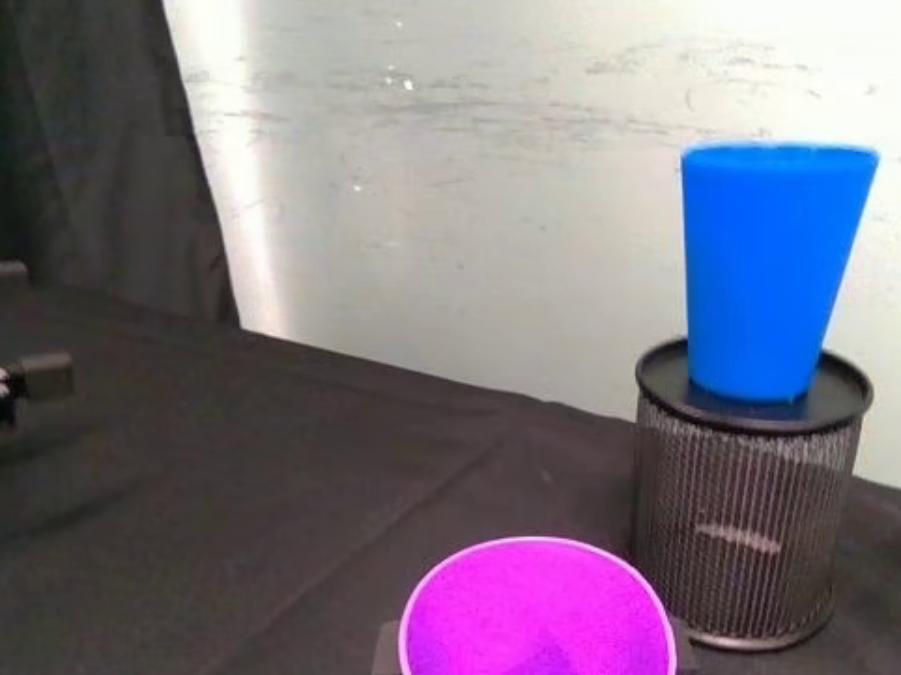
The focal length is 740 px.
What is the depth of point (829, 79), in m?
0.579
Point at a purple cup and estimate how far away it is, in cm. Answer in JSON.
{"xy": [539, 657], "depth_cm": 16.7}
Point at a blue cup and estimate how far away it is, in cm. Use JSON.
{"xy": [771, 210], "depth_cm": 22.6}
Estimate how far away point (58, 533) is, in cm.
36.4
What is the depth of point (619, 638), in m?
0.156
